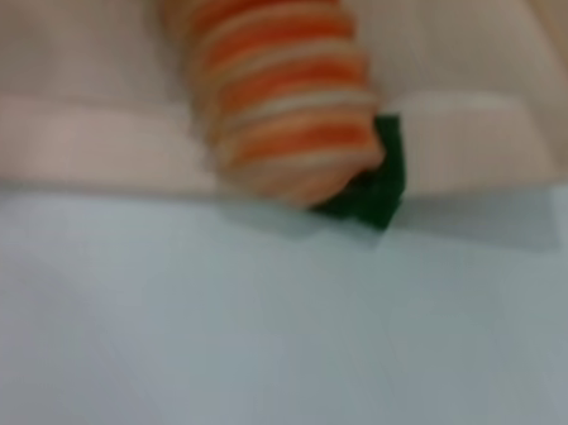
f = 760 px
(1) Estimate how far the surface at column 247, row 313 lies from the bread near column 272, row 82 in the physical scene. (in centimeters)
Solution: 7.6 cm
(2) how far away is the bag near column 5, row 68 from the camera in this shot
(in centimeters)
Solution: 25.1 cm
(3) Give me the range from the camera to the bread near column 272, row 82. (in centimeters)
Solution: 24.3 cm
